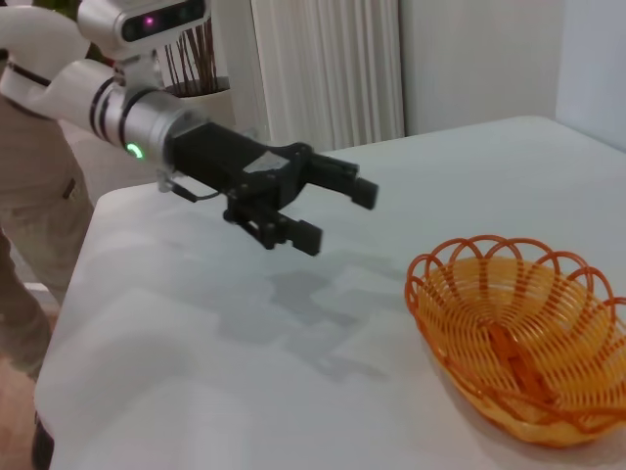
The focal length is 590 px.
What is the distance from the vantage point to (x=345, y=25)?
1.77 metres

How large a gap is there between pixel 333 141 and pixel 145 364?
5.249ft

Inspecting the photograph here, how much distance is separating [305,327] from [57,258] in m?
0.79

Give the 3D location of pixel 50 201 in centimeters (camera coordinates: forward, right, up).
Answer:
(101.7, -45.7, 6.0)

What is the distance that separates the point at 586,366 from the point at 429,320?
93 millimetres

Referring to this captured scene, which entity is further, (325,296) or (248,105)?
(248,105)

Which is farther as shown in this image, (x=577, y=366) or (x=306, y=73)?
(x=306, y=73)

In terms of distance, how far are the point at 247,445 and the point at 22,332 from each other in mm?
1078

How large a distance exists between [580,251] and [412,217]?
15.4 cm

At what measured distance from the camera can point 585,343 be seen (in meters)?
0.36

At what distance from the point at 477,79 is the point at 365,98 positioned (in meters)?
0.55

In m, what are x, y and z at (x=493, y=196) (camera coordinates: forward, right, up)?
(0.593, 0.174, 0.040)

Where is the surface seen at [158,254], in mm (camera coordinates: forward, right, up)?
(568, -153, -17)

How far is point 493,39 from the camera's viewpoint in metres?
1.27

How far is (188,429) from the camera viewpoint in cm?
35.6

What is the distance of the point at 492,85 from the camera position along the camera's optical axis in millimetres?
1318

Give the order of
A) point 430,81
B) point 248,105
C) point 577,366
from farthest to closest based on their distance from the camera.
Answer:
1. point 248,105
2. point 430,81
3. point 577,366

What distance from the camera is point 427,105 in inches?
68.12

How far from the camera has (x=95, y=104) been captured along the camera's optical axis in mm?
463

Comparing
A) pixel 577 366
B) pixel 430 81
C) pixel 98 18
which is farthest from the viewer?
pixel 430 81

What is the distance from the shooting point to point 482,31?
1313 mm

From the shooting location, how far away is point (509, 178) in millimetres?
626

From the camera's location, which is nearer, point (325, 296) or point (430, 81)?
point (325, 296)
